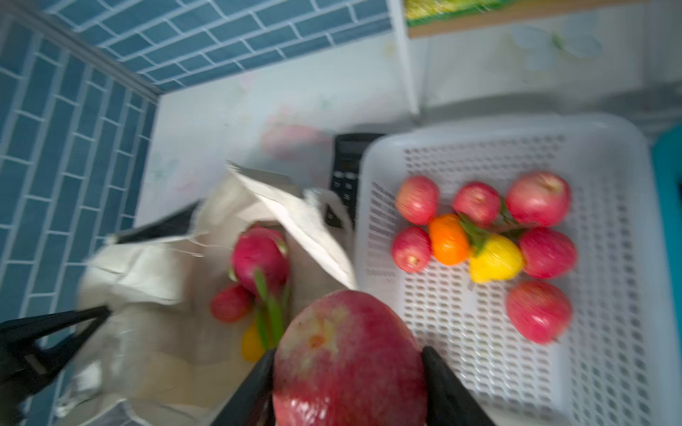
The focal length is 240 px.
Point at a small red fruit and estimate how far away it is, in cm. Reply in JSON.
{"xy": [538, 305], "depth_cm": 25.2}
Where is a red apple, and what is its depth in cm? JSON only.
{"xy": [349, 367], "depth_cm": 7.3}
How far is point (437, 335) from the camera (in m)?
0.33
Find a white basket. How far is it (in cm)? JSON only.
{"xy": [602, 377], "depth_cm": 23.0}
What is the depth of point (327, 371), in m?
0.07
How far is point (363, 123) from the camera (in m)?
0.44
